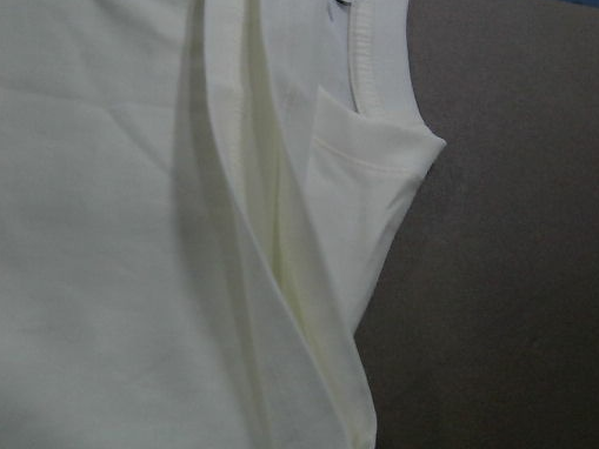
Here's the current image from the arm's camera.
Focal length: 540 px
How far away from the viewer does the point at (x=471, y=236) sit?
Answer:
8.8 in
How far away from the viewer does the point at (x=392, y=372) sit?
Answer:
7.7 in
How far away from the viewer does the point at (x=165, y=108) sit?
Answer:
8.9 in
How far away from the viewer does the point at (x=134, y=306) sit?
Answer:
7.5 in
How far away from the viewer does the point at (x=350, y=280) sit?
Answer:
8.1 in
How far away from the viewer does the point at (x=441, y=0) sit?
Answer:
10.9 in
